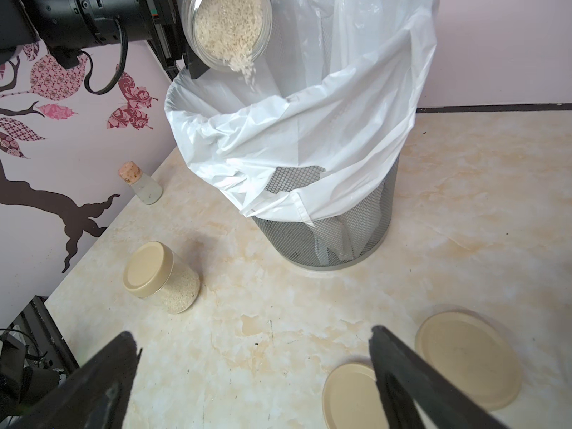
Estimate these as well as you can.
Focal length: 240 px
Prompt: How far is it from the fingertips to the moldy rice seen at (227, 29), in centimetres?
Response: 25.1 centimetres

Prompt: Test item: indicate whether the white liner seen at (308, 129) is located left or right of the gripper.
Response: right

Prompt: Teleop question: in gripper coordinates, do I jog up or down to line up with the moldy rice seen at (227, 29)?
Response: up

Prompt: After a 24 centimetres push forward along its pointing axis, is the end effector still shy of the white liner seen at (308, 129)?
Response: no

